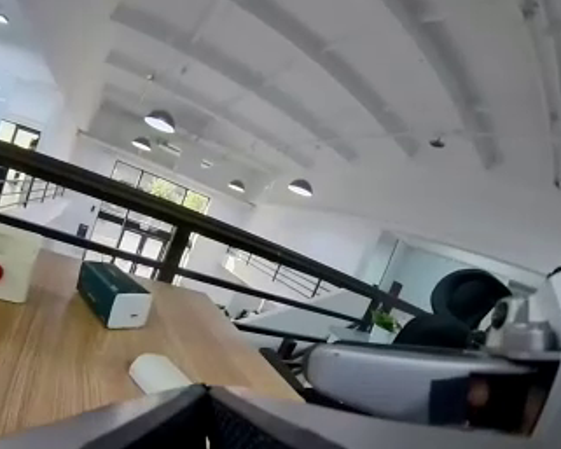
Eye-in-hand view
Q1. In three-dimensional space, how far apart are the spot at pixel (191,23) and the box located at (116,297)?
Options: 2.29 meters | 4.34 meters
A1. 4.34 meters

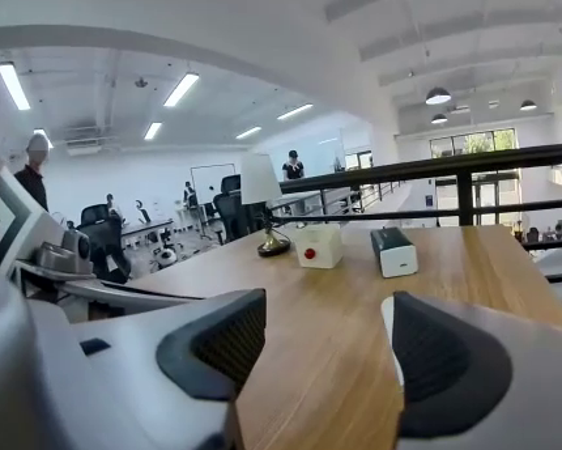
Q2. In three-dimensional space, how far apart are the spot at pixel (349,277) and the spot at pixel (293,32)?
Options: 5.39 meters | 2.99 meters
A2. 2.99 meters

